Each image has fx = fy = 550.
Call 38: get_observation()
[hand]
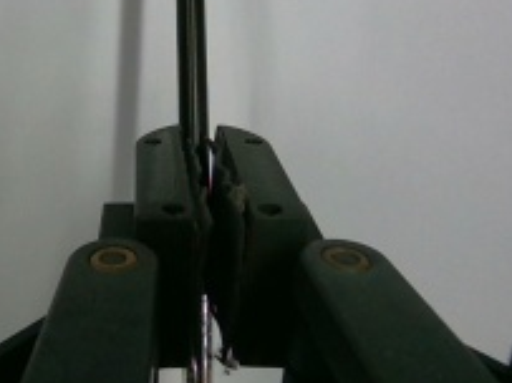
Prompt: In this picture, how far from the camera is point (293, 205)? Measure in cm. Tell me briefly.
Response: Point (293, 205) appears at a camera distance of 8.3 cm.

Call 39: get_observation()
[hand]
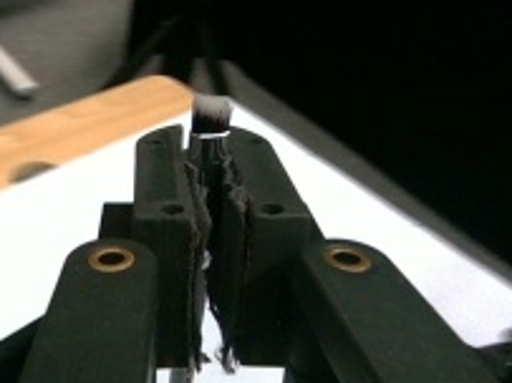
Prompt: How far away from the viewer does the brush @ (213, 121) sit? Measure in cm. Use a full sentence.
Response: The distance from the camera to the brush @ (213, 121) is 10.5 cm.

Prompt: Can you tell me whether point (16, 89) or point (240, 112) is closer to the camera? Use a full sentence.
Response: Of point (16, 89) and point (240, 112), the camera is closer to point (240, 112).

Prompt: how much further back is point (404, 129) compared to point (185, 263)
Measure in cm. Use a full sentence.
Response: The distance from the camera to point (404, 129) minus the distance to point (185, 263) comes out to 121.4 cm.

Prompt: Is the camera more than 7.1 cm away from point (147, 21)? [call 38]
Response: Yes.

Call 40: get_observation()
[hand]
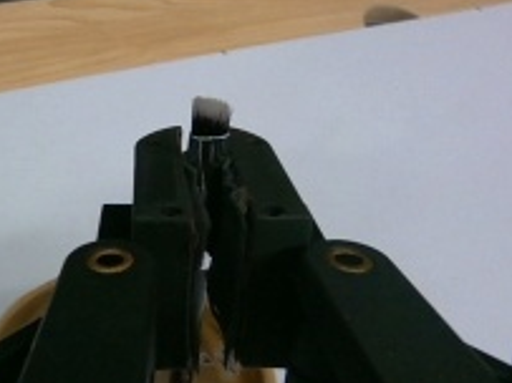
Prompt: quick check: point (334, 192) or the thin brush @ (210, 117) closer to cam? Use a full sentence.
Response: Checking point (334, 192) against the thin brush @ (210, 117), the one with less depth is the thin brush @ (210, 117).

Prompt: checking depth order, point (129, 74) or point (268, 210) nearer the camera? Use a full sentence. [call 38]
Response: Looking at point (129, 74) and point (268, 210), what sits nearer the lens is point (268, 210).

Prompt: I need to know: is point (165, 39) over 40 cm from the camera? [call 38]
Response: No.

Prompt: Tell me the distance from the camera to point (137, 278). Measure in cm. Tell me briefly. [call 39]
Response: Looking through the camera, point (137, 278) is about 6.8 cm away.

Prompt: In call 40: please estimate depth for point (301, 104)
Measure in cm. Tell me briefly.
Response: Point (301, 104) sits 31.6 cm from the camera.

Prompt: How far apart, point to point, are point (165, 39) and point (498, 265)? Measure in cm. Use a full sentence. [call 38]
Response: Measured in 3D, the distance from point (165, 39) to point (498, 265) is 11.2 cm.

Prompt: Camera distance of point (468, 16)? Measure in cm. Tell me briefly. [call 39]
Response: The camera sees point (468, 16) at a depth of 111.2 cm.

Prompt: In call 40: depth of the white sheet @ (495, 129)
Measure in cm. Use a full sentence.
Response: The white sheet @ (495, 129) lies at roughly 34.3 cm from the camera.

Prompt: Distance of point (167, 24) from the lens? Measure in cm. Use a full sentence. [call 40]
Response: Seen from the camera, point (167, 24) lies at a depth of 35.7 cm.

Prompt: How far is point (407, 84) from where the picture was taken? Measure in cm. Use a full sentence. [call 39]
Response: Relative to the camera, point (407, 84) sits at a depth of 124.9 cm.

